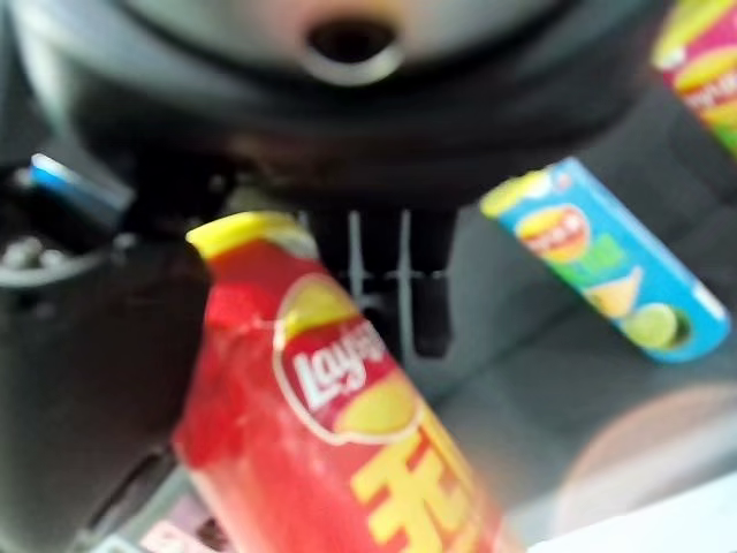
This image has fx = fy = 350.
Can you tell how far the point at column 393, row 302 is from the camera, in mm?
116 mm
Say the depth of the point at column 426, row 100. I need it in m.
0.047 m
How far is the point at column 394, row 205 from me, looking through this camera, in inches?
3.0 in
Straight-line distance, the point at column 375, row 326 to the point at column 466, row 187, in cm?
5.9 cm
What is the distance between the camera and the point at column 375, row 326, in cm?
11.4 cm
